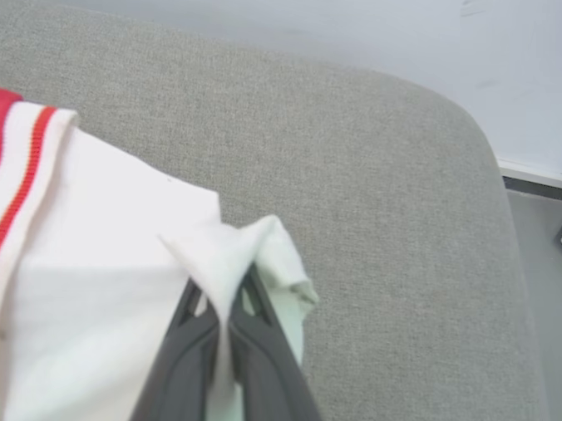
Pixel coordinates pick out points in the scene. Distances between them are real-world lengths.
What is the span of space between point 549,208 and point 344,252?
2.618 feet

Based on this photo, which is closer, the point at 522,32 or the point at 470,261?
the point at 470,261

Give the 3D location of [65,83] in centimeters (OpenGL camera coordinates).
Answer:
(-14.8, 8.8, -26.6)

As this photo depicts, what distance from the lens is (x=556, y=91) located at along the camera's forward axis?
0.636 metres

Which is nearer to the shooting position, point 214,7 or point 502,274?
point 502,274

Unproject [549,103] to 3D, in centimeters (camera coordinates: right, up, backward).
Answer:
(38.7, 15.5, -65.8)

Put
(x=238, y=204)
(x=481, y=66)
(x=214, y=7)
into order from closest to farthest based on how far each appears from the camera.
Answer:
(x=238, y=204)
(x=214, y=7)
(x=481, y=66)

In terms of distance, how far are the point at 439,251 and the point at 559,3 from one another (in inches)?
14.90

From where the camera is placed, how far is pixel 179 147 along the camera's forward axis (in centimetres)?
27.2

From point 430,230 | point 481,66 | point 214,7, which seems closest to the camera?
point 430,230

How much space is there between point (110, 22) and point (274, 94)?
0.141m

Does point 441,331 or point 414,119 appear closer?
point 441,331

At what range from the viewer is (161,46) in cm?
31.5

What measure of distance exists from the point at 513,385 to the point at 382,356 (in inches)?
4.23

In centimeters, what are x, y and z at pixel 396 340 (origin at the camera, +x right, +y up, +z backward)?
(7.4, -8.4, -27.1)

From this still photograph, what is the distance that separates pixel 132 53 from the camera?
0.301 metres

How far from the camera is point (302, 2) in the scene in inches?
19.54

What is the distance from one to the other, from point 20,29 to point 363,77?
11.04 inches

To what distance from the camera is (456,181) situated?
1.174 feet

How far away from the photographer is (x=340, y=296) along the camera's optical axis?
0.880 feet

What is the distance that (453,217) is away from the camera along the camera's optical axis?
33.8 cm

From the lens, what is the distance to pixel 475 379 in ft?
0.933

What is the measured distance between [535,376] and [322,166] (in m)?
0.217
